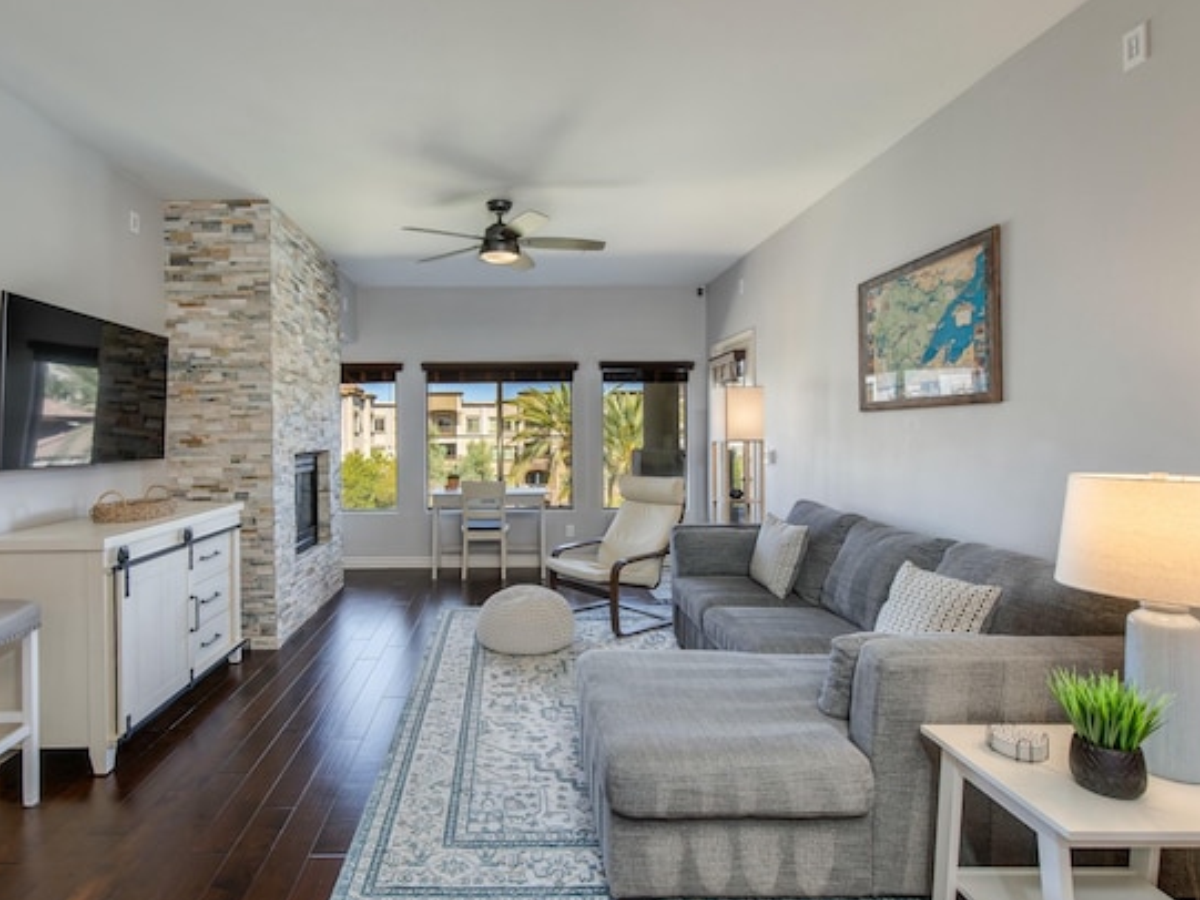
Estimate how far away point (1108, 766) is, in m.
1.437
